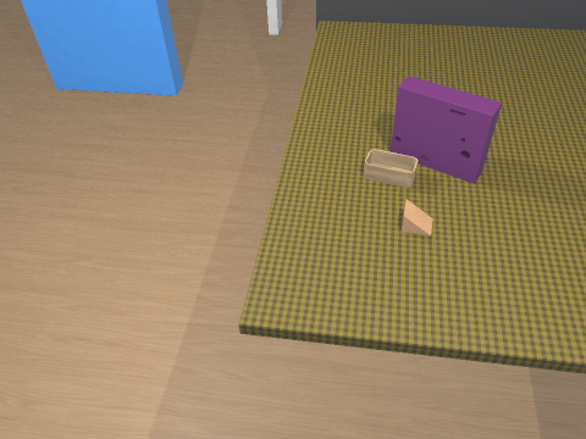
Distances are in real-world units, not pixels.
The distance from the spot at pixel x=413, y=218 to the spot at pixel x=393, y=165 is 7.4 inches.
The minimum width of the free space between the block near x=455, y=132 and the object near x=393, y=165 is 1.2 inches.
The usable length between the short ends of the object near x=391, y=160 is 3.9 inches.
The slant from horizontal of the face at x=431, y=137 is 90°.
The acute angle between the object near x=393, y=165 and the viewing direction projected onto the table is 66°.
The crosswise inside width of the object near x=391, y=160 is 2.0 inches.
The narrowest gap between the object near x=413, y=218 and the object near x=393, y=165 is 3.2 inches.
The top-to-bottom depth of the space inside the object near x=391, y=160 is 1.4 inches.
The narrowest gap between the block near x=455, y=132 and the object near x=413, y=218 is 5.5 inches.
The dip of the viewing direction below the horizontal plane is 45°.
